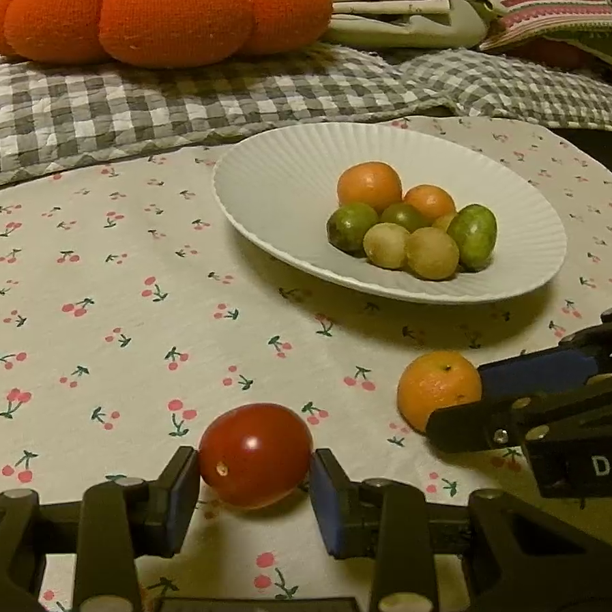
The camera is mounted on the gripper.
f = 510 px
Question: After mirroring the image left-to-right, is the orange fruit at pixel (441, 378) on the right or left side?
Answer: left

Question: Trimming one side off the image so that the orange fruit at pixel (441, 378) stays in, which side goes, the left or right?
Answer: left

Question: A person stands in front of the camera, facing it. Which of their hands, left or right, is farther from the big orange pumpkin cushion at pixel (172, 9)?
Answer: left

